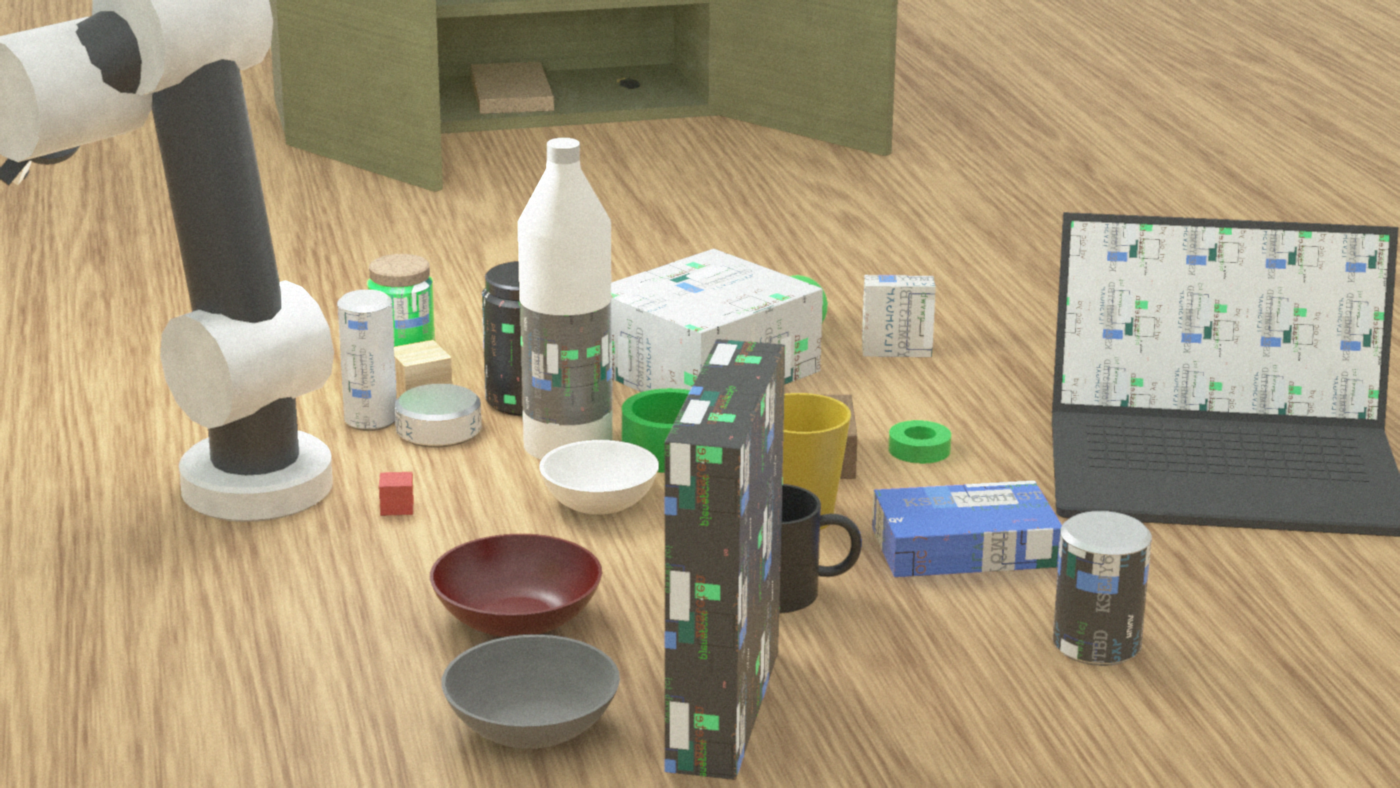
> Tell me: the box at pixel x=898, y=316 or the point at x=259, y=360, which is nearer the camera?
The point at x=259, y=360
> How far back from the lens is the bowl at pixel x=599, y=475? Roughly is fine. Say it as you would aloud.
Two hundred thirty centimetres
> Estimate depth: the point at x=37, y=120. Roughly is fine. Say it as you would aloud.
Two hundred six centimetres
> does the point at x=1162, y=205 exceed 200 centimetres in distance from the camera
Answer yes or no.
Yes
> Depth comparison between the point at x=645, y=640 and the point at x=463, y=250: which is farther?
The point at x=463, y=250
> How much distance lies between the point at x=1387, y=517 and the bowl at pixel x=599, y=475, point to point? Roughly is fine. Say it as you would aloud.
Seventy-three centimetres
